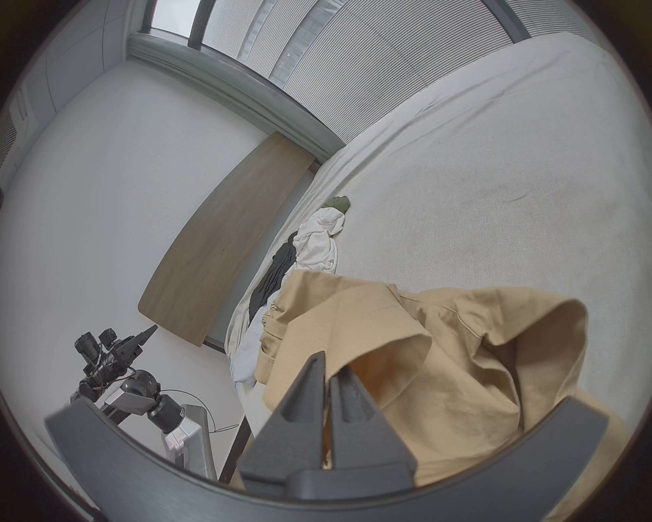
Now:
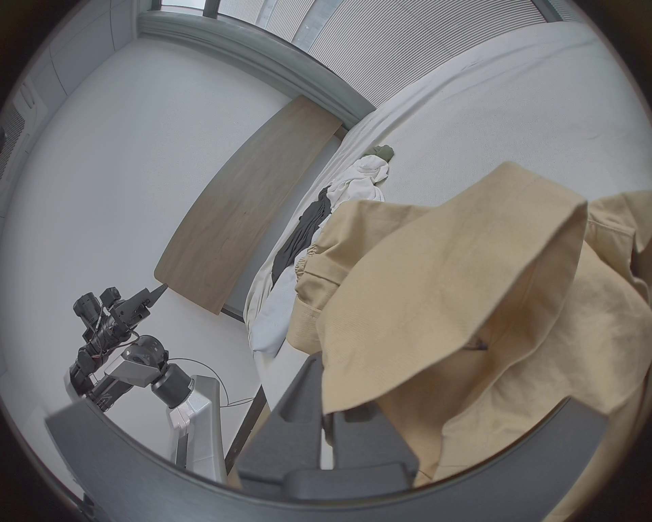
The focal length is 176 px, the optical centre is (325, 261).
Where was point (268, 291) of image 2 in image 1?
[246, 326]
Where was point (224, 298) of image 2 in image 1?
[206, 330]
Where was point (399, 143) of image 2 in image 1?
[356, 193]
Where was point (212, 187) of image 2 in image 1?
[192, 224]
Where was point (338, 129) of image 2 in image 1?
[311, 164]
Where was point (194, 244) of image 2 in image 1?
[175, 279]
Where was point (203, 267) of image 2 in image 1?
[185, 302]
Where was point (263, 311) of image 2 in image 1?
[241, 346]
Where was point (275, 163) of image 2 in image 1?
[251, 200]
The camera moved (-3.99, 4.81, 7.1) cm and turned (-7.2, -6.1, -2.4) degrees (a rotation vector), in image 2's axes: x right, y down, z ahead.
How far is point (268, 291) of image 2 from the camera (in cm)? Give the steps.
Match in image 1: (246, 326)
Lens distortion: too large to triangulate
Estimated depth: about 63.1 cm
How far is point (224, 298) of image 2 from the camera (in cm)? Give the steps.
Match in image 1: (206, 330)
Lens distortion: too large to triangulate
Estimated depth: about 79.5 cm
